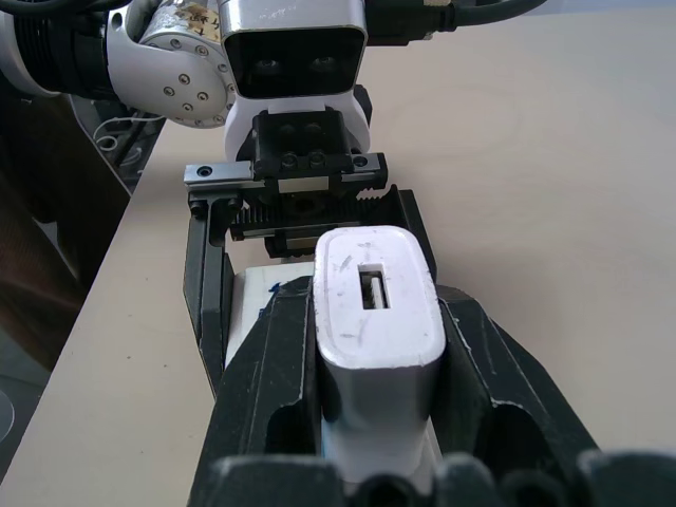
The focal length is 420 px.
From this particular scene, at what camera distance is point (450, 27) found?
141mm

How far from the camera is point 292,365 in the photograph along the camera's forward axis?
6.4cm

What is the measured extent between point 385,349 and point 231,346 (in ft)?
0.254

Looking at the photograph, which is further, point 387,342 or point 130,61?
point 130,61

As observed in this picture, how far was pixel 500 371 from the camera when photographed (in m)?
0.063

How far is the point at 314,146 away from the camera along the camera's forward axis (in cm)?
15.9

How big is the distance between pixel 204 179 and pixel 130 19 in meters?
0.118

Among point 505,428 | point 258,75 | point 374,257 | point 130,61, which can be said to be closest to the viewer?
point 505,428

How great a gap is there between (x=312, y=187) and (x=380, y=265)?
0.276 ft

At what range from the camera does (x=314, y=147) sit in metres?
0.158

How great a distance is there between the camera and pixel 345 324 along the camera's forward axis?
0.236 feet

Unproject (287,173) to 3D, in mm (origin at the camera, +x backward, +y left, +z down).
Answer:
(-152, 15, -28)

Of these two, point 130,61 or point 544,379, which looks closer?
point 544,379

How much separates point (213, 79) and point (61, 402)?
168 mm

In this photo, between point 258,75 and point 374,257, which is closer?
point 374,257

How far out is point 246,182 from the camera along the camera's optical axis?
15.6cm

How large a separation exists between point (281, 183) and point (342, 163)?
0.078 ft

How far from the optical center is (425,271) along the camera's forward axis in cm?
8.1

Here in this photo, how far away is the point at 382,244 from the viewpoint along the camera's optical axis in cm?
8.6

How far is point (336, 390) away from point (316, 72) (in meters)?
0.111

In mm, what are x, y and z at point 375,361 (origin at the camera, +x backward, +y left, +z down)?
(-67, -7, 18)

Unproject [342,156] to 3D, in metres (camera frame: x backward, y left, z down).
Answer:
(-0.156, -0.005, -0.035)

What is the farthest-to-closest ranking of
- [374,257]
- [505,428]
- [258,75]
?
[258,75] → [374,257] → [505,428]
